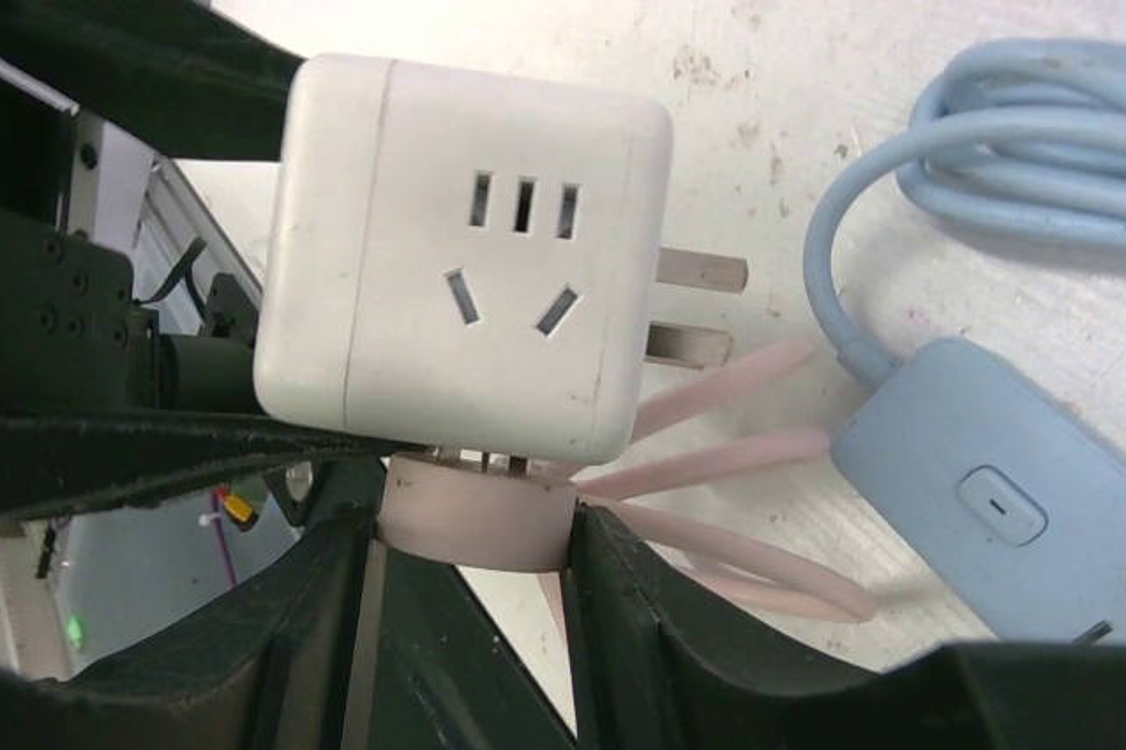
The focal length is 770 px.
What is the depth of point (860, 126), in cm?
22.0
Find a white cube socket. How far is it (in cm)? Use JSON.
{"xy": [468, 207], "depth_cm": 11.0}
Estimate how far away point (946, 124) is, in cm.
16.7
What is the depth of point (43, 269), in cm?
15.5
